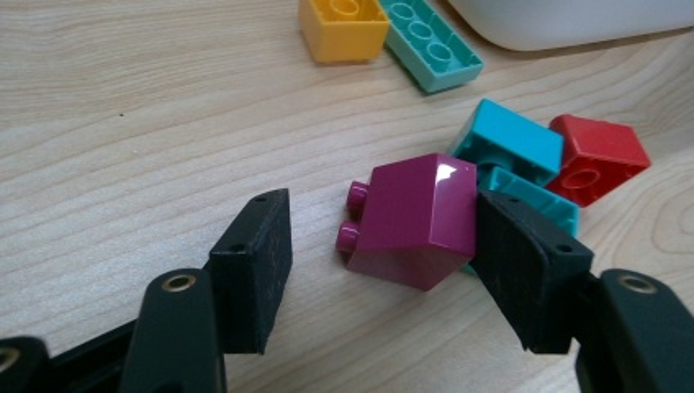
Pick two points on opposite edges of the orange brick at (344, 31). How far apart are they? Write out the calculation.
Physical size: about 3.9 cm
Endpoints: (301, 31), (387, 31)
Size in pixels = 387 - 301 = 86 px
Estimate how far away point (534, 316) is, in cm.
6.9
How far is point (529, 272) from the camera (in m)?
0.071
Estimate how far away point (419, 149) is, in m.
0.150
